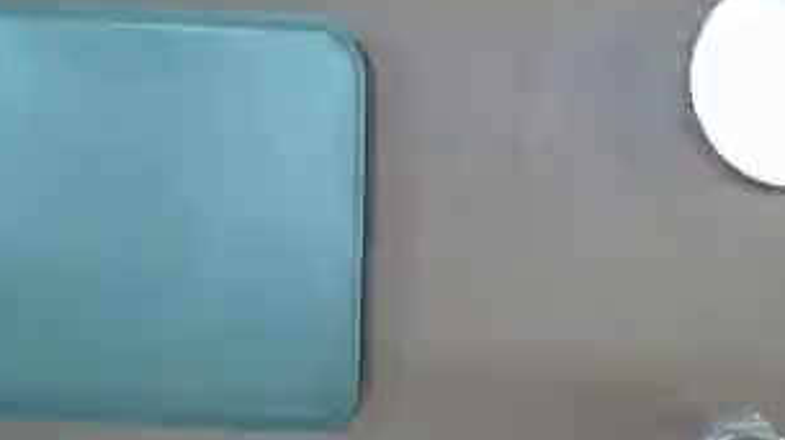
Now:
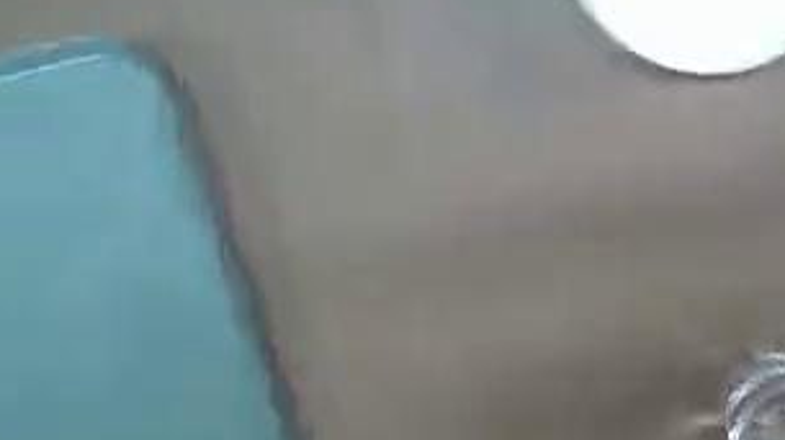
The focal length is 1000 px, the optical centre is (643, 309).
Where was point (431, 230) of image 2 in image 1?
[518, 241]
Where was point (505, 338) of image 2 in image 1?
[548, 341]
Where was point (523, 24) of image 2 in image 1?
[637, 109]
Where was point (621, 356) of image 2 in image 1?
[633, 383]
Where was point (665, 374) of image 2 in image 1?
[662, 408]
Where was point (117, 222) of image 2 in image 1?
[287, 163]
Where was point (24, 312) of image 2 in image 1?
[192, 209]
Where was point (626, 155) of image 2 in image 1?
[684, 229]
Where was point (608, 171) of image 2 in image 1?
[667, 237]
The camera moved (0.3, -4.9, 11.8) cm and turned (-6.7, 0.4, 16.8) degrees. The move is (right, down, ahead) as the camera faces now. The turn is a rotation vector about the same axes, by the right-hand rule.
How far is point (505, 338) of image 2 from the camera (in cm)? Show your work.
In image 1: (548, 341)
Lens distortion: small
Without the rotation = (548, 341) rotated by (6.7, -0.4, -16.8) degrees = (537, 253)
Shift in y = 253 - 338 = -85 px
Pixels from centre = 253 - 309 = -56 px
Depth = (focal length × move down - pixels from centre × move ahead) / shift = (1000 × (-4.9) - (-56) × 11.8) / (-85) = (-4900 - (-660.8)) / (-85) = -4239.2 / (-85) = 49.9 cm
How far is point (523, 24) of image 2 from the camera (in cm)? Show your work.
In image 1: (637, 109)
Lens distortion: small
Without the rotation = (637, 109) rotated by (6.7, -0.4, -16.8) degrees = (553, -3)
Shift in x = 553 - 523 = 30 px
Pixels from centre = 553 - 643 = -90 px
Depth = (focal length × move right - pixels from centre × move ahead) / shift = (1000 × 0.3 - (-90) × 11.8) / 30 = (300 - (-1062)) / 30 = 1362 / 30 = 45.4 cm
